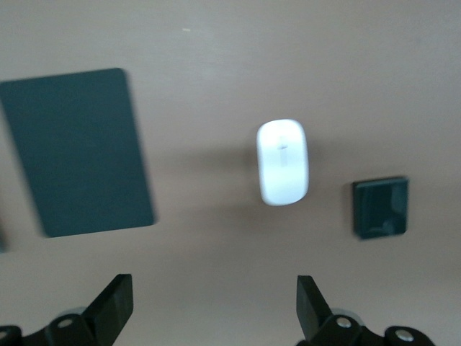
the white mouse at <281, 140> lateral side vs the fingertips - Right
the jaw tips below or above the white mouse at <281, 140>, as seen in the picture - Below
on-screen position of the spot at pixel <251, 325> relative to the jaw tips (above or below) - Below
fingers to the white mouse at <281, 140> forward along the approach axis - 0.20 m
